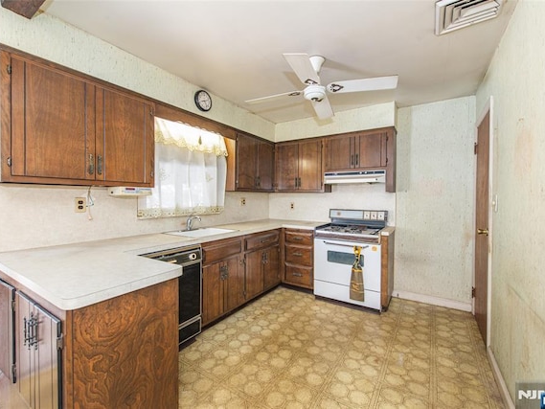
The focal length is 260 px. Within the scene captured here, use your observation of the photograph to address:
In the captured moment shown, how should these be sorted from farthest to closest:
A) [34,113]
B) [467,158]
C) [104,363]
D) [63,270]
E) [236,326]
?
[467,158]
[236,326]
[34,113]
[63,270]
[104,363]

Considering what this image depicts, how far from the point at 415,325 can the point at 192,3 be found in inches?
136

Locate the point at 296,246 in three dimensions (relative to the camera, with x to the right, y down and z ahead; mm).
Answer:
(331, 585, 3611)

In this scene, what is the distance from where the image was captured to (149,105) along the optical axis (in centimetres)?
235

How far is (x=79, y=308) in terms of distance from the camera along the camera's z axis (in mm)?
1045

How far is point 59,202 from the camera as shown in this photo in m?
2.03

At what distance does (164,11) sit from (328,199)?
3.05m

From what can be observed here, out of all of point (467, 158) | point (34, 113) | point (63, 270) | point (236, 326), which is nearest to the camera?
point (63, 270)

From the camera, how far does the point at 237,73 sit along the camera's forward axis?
2625 millimetres

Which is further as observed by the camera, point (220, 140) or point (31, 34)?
point (220, 140)

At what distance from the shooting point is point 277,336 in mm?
2483

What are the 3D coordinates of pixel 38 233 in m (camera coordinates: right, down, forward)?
(-1.75, 0.21, 1.92)

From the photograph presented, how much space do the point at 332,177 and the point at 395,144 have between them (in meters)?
0.89

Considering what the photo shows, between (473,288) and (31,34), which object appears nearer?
(31,34)

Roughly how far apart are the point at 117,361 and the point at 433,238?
3529mm

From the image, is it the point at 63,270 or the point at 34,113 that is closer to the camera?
the point at 63,270

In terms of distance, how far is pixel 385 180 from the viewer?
3.30 meters

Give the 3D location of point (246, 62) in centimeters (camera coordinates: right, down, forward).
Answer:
(-24, -132, 242)

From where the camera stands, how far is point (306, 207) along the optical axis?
426 cm

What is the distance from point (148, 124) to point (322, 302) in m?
2.81

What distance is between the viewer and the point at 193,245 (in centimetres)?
238

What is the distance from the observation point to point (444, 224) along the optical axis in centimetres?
327

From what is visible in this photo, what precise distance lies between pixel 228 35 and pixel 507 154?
2.19 metres
